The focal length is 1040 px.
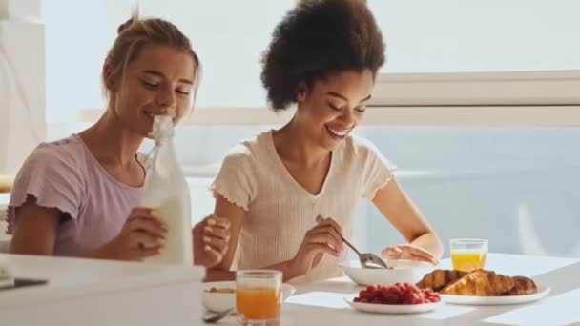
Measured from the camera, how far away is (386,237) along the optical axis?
4.46m

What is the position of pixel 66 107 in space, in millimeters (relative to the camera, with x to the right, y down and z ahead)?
(-1004, -251, 4676)

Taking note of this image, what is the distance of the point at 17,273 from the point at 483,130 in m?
3.31

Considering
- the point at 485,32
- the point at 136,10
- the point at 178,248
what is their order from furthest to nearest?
the point at 485,32 → the point at 136,10 → the point at 178,248

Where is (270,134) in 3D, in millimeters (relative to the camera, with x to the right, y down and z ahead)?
(-55, -79, 2938)

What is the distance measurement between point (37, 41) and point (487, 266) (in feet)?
7.80

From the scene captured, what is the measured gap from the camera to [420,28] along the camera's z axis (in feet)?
13.5

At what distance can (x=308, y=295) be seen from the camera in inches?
88.4

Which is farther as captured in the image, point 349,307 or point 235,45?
point 235,45

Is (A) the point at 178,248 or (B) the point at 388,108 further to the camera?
(B) the point at 388,108

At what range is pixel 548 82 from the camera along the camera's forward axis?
386 centimetres

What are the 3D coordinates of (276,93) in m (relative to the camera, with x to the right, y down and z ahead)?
(-0.04, -0.20, 2.97)

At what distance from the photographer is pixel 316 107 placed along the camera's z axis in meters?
2.81

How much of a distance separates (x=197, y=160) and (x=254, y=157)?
5.99 ft

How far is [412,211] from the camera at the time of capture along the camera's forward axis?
3.12 metres

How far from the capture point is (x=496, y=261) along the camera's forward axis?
2.89 m

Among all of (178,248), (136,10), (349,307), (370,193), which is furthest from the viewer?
(370,193)

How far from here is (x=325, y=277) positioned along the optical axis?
291 centimetres

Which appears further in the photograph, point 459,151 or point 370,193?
point 459,151

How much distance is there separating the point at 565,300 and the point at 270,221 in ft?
3.00

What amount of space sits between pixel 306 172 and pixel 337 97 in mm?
254

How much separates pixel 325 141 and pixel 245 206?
11.0 inches

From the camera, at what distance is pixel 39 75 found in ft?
14.3
